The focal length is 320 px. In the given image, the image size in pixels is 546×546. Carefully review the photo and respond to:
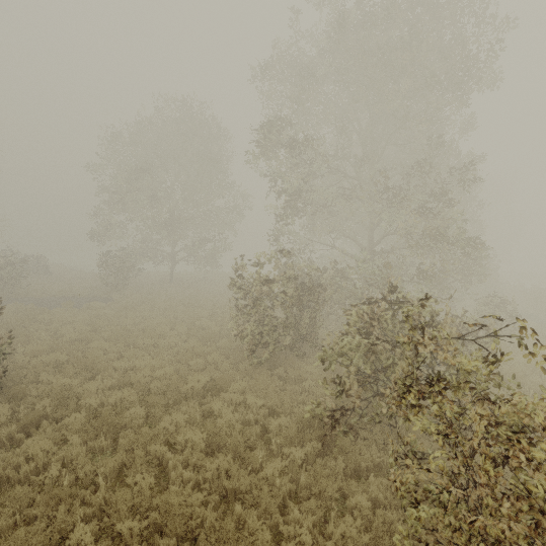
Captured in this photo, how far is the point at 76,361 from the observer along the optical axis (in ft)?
35.7

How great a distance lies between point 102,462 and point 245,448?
111 inches

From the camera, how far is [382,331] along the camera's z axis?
7445 mm

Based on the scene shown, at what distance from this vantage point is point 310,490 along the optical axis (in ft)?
19.9

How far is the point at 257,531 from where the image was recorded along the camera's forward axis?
484 centimetres

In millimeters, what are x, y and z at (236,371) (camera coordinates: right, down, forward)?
(-1246, 3443, 11533)

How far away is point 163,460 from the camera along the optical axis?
685 cm

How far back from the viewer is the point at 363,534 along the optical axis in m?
4.75

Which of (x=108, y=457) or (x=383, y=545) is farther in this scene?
(x=108, y=457)

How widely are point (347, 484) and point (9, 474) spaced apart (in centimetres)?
632

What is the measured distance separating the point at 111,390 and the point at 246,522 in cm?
640

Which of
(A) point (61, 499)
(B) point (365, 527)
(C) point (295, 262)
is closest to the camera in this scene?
(B) point (365, 527)

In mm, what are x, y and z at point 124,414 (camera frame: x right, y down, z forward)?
(-3476, 3331, 7895)

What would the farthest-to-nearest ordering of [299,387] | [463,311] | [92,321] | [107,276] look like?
[107,276] → [92,321] → [463,311] → [299,387]

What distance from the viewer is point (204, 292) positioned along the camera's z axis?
2643 cm

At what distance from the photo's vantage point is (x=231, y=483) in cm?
605

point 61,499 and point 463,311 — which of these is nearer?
point 61,499

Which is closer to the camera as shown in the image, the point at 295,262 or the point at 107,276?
the point at 295,262

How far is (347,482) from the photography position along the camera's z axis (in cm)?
634

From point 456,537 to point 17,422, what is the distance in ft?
28.6
